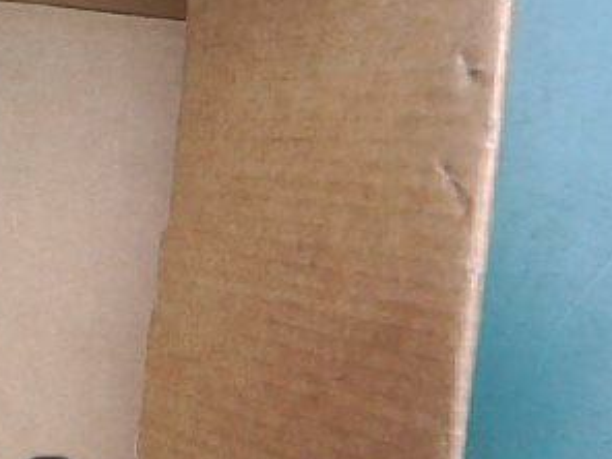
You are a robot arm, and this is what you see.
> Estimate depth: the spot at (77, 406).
Maybe 28.5 cm.
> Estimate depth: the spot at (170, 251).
Maybe 25.0 cm.
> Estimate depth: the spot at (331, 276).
Maybe 19.4 cm.
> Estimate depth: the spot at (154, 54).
Maybe 28.4 cm.
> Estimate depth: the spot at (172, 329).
Maybe 24.6 cm.
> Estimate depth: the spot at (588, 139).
Maybe 27.3 cm.
